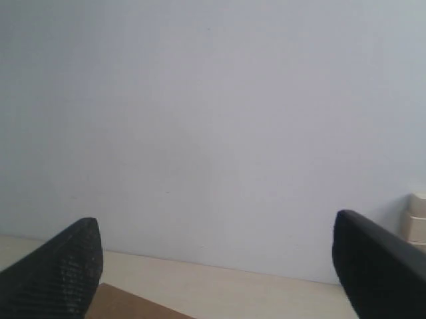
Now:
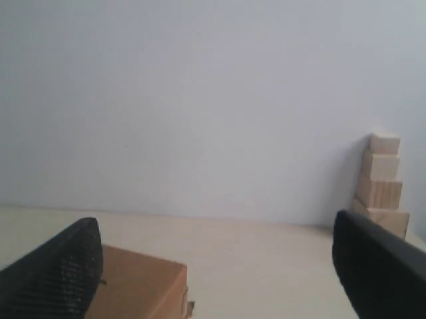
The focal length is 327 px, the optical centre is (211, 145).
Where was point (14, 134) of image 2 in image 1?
[69, 175]
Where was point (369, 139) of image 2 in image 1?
[409, 199]
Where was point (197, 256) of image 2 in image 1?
[229, 307]
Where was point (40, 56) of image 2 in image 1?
[99, 108]
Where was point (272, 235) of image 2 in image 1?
[305, 291]
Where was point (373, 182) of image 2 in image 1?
[412, 245]
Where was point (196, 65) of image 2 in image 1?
[235, 120]
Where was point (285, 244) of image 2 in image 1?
[319, 303]
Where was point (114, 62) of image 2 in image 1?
[161, 115]
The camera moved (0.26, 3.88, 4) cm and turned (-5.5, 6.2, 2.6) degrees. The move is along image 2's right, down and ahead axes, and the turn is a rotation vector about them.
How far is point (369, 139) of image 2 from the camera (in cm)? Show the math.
Match in image 1: (409, 199)
Lens distortion: small
With the camera's turn undone = (409, 199) rotated by (5.5, -6.2, -2.6) degrees = (363, 157)
Disparity in y = 157 - 139 = 18 px
Pixels from centre = 157 - 145 = 12 px
Depth = (focal length * move down - pixels from centre * move ahead) / disparity = (327 * 3.88 - 12 * 4) / 18 = (1268.76 - 48) / 18 = 1220.76 / 18 = 67.8 cm
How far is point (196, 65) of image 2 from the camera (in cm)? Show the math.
Match in image 1: (235, 120)
Lens distortion: small
With the camera's turn undone = (235, 120) rotated by (5.5, -6.2, -2.6) degrees = (198, 88)
Disparity in y = 88 - 65 = 23 px
Pixels from centre = 88 - 145 = -57 px
Depth = (focal length * move down - pixels from centre * move ahead) / disparity = (327 * 3.88 - (-57) * 4) / 23 = (1268.76 - (-228)) / 23 = 1496.76 / 23 = 65.1 cm
